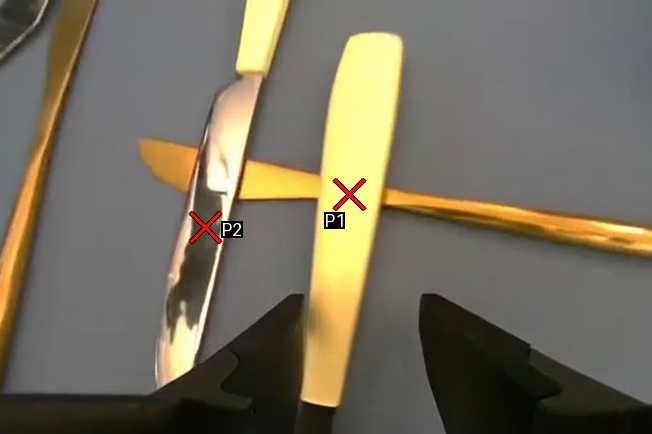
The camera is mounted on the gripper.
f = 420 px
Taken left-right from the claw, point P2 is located 45 millimetres to the left.
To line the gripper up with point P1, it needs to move 3 millimetres to the left.
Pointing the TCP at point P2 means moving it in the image up.
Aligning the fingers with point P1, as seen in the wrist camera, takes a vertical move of 29 millimetres up.
